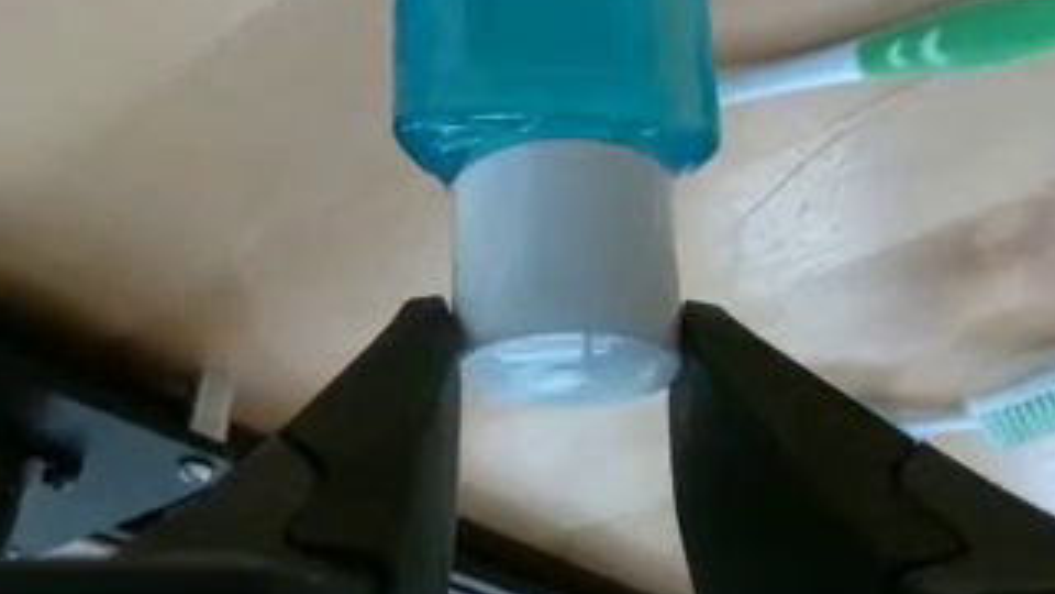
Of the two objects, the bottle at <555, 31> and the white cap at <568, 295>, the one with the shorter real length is the white cap.
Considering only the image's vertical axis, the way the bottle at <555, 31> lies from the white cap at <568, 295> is up.
